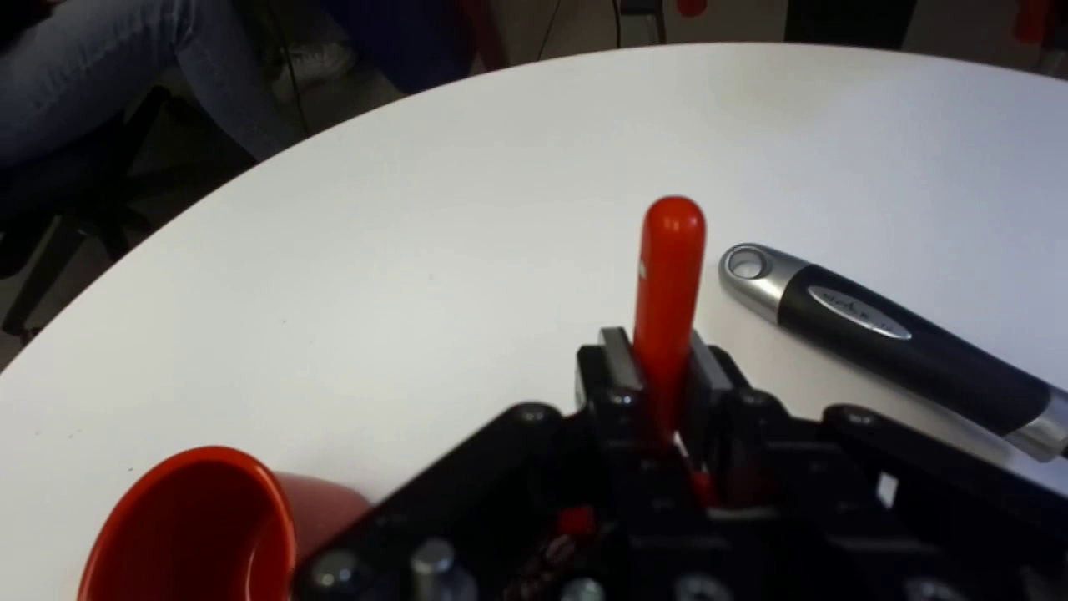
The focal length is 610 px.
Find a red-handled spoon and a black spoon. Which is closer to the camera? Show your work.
Red-handled spoon: pixel (670, 258), depth ≈ 13.8 cm
Black spoon: pixel (901, 349), depth ≈ 22.5 cm
Compare the depths: 13.8 < 22.5
Closer to the camera: red-handled spoon
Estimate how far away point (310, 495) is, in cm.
24.0
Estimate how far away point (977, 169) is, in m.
0.262
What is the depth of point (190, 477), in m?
0.231
